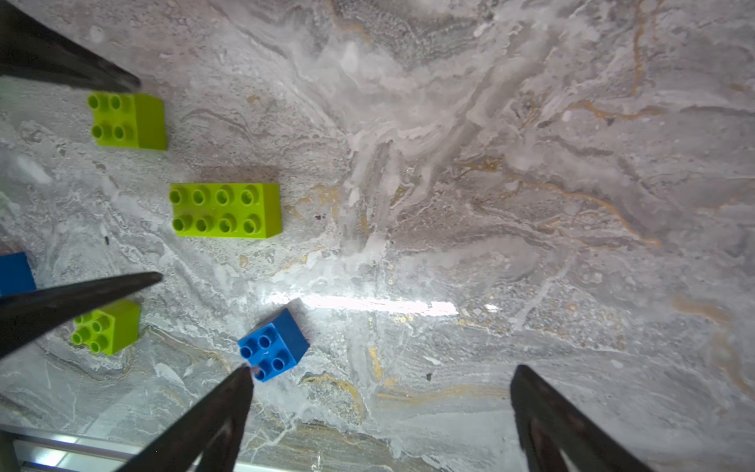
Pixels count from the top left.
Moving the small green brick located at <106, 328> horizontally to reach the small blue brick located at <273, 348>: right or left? Right.
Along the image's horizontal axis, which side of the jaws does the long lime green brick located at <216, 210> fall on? Left.
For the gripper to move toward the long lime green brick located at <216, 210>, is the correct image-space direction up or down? Up.
